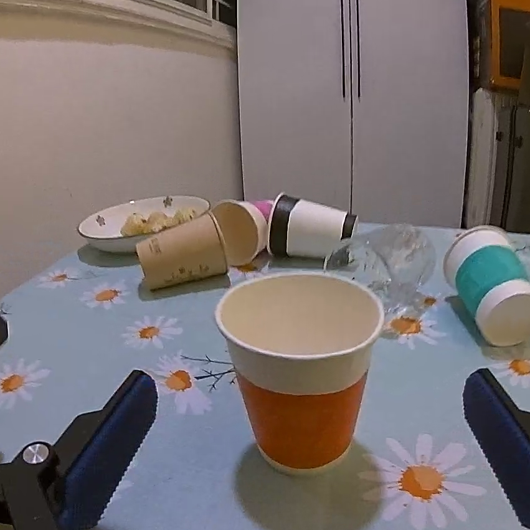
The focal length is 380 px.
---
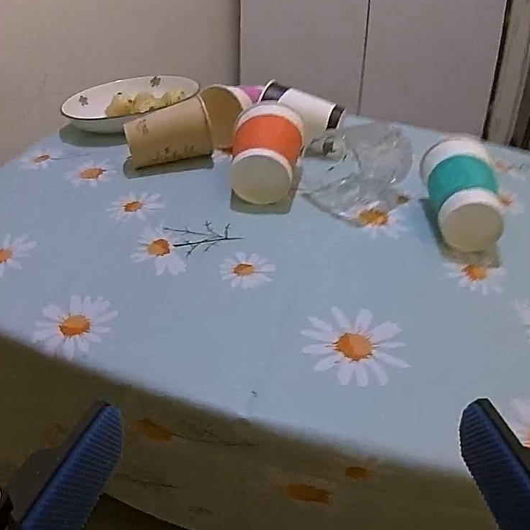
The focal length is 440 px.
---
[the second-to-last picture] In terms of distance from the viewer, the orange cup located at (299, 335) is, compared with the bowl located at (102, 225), closer.
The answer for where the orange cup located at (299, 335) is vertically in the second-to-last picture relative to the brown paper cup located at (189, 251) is down.
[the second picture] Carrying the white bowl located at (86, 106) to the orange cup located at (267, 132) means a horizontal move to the right in the frame.
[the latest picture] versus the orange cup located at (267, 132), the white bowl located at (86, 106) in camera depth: farther
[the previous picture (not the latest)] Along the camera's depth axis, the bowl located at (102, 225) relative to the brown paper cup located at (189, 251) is farther.
